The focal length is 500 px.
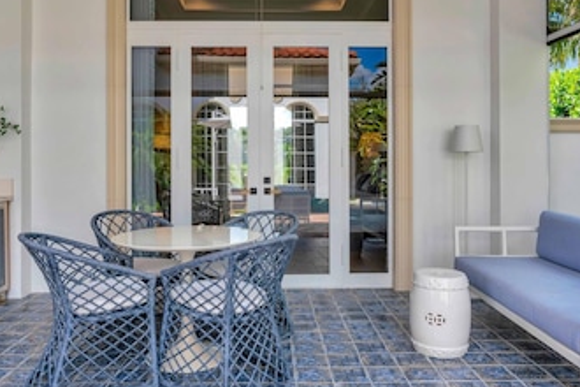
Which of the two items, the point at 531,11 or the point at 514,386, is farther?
the point at 531,11

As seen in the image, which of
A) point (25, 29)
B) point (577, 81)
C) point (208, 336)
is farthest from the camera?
point (577, 81)

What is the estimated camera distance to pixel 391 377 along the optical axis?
2957mm

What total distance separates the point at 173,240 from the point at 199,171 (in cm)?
180

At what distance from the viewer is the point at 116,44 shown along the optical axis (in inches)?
180

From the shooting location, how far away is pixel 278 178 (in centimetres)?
486

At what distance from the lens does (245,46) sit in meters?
4.74

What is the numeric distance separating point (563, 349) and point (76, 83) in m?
4.28

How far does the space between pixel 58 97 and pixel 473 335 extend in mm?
4031

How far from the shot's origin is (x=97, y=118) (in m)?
4.59

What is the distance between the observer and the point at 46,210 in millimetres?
4634

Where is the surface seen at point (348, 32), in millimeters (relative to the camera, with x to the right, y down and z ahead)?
(560, -1554, 4771)

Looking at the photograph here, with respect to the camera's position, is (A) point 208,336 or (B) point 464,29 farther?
(B) point 464,29

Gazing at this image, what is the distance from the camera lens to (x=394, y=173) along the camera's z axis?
15.8 feet

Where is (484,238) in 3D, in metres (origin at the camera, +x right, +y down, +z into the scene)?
(1.82, 0.41, 4.83)

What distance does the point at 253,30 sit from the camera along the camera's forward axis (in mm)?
4721

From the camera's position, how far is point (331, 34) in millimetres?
4754

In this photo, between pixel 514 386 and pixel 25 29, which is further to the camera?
pixel 25 29

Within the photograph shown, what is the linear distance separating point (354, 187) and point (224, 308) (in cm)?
256

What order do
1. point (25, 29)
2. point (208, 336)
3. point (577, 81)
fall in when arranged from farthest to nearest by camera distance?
point (577, 81) → point (25, 29) → point (208, 336)

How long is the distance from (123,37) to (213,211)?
1.85 meters

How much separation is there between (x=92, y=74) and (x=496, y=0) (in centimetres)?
380

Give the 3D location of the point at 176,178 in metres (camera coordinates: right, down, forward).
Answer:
(-1.10, -0.15, 4.80)
